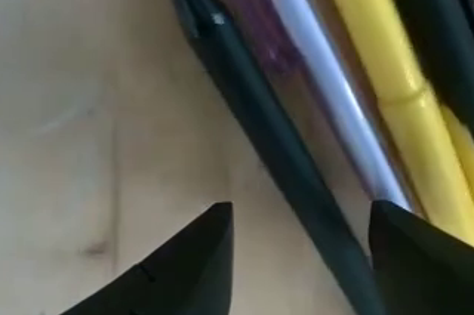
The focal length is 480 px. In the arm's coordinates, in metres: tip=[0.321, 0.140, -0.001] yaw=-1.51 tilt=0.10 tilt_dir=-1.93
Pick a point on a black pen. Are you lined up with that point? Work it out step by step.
Black pen: at (285, 184)
Spot straight below the gripper: (311, 223)
Error right in the picture ≈ -0.006 m
Error up in the picture ≈ 0.010 m
Picture right, in the arm's axes = (cos(yaw), sin(yaw)) = (cos(-1.51), sin(-1.51)) = (0.061, -0.998)
Picture up, in the arm's axes = (-sin(yaw), cos(yaw)) = (0.998, 0.061)
Move = error right · picture right + error up · picture up = -0.006 · (0.061, -0.998) + 0.010 · (0.998, 0.061) = (0.010, 0.007) m
Target = tip + move = (0.321, 0.140) + (0.010, 0.007) = (0.331, 0.147) m
Distance to move = √(0.010² + 0.007²) = 0.012 m
Lined up (within 0.02 m)? 0.012 < 0.02, so yes
